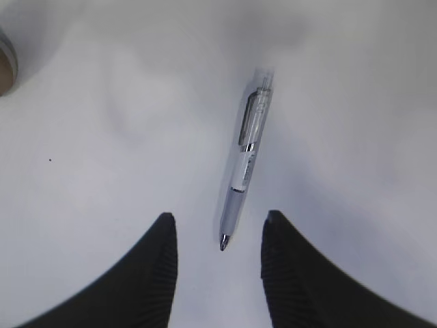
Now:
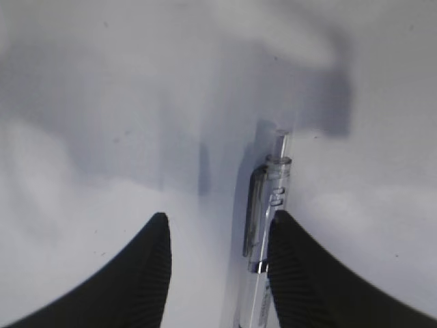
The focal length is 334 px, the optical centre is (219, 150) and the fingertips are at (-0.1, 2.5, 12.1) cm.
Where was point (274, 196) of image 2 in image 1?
[259, 108]
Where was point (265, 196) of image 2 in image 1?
[254, 107]
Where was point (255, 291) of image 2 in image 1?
[242, 161]
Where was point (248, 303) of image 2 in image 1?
[238, 170]
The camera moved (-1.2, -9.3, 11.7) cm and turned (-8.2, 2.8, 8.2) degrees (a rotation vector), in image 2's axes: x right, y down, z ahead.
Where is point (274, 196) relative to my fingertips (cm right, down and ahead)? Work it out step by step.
In image 1: (259, 108)
Lens distortion: small
With the camera's turn undone = (259, 108) rotated by (8.2, -2.8, -8.2) degrees = (233, 54)
Shift in y = 54 - 196 = -142 px
Pixels from centre = 54 - 150 = -96 px
Depth = (focal length × move down - pixels from centre × move ahead) / shift = (334 × (-9.3) - (-96) × 11.7) / (-142) = (-3106.2 - (-1123.2)) / (-142) = -1983 / (-142) = 14.0 cm
Right of the camera = (x - centre x) × depth / focal length = (274 - 219) × 14.0 / 334 = 2.3 cm
Down from the camera = (y - centre y) × depth / focal length = (196 - 150) × 14.0 / 334 = 1.9 cm
Offset = (right, down, depth) - fingertips = (2.3, 1.9, 14.0) - (-0.1, 2.5, 12.1) = (2.4, -0.6, 1.9) cm
Would the fingertips close on that exact spot? no
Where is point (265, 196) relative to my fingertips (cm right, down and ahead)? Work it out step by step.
In image 1: (254, 107)
Lens distortion: small
With the camera's turn undone = (254, 107) rotated by (8.2, -2.8, -8.2) degrees = (228, 54)
Shift in y = 54 - 196 = -142 px
Pixels from centre = 54 - 150 = -96 px
Depth = (focal length × move down - pixels from centre × move ahead) / shift = (334 × (-9.3) - (-96) × 11.7) / (-142) = (-3106.2 - (-1123.2)) / (-142) = -1983 / (-142) = 14.0 cm
Right of the camera = (x - centre x) × depth / focal length = (265 - 219) × 14.0 / 334 = 1.9 cm
Down from the camera = (y - centre y) × depth / focal length = (196 - 150) × 14.0 / 334 = 1.9 cm
Offset = (right, down, depth) - fingertips = (1.9, 1.9, 14.0) - (-0.1, 2.5, 12.1) = (2.0, -0.6, 1.9) cm
Would the fingertips close on that exact spot? no
